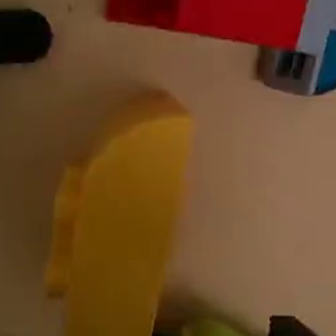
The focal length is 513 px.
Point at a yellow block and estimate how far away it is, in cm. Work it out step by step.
Pixel: (127, 237)
Endpoints: (53, 230), (171, 254)
Size in pixels = √((171 − 53)² + (254 − 230)²) = 120 px
Actual size ≈ 2.5 cm
Distance = focal length × actual size ÷ size in pixels = 513 × 2.5 ÷ 120 = 10.7 cm
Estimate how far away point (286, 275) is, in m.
0.140
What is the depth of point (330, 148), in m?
0.130
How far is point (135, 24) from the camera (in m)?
0.111
